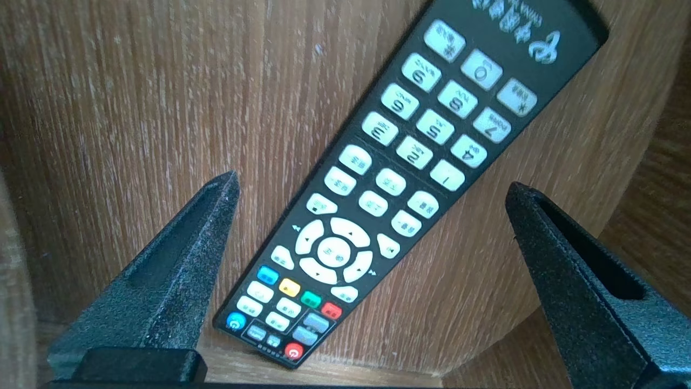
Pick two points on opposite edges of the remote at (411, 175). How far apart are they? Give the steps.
Real span ≈ 4.7 cm
Edge pixels: (349, 116), (447, 209)
Span in pixels = √((447 - 349)² + (209 - 116)²) = 135 px
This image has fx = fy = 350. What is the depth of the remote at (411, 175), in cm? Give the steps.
Distance from the camera = focal length · real span / span in pixels = 350 · 4.7 / 135 = 12.2 cm
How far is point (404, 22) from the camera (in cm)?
12.0
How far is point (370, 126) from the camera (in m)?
0.113
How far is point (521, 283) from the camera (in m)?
0.162
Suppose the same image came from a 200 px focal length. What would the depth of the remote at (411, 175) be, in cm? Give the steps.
Distance from the camera = focal length · real span / span in pixels = 200 · 4.7 / 135 = 7.0 cm
